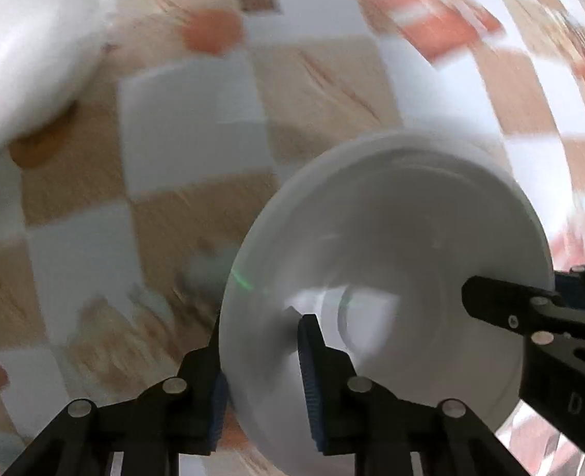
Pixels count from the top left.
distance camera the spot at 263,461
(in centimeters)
12.5 centimeters
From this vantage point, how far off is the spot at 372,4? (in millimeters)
128 millimeters
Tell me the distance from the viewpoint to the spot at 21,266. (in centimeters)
11.4 centimeters
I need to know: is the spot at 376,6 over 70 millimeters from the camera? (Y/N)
Y
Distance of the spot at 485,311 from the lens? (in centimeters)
10.6 centimeters
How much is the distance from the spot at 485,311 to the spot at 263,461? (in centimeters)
12.0 centimeters
